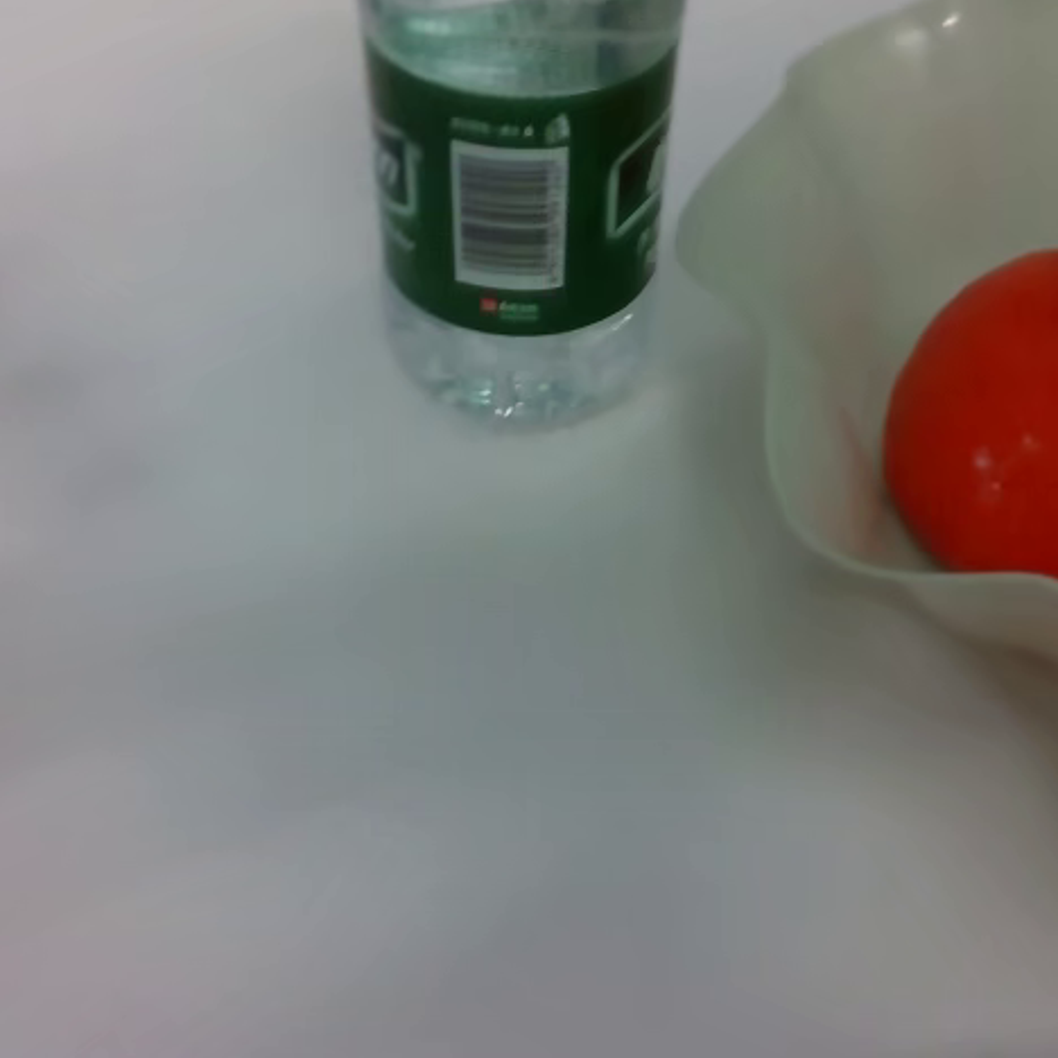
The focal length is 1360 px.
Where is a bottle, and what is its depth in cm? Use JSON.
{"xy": [521, 87], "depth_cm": 23.8}
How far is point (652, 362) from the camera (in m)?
0.32
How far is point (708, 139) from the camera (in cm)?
38.1
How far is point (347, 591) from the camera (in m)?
0.27
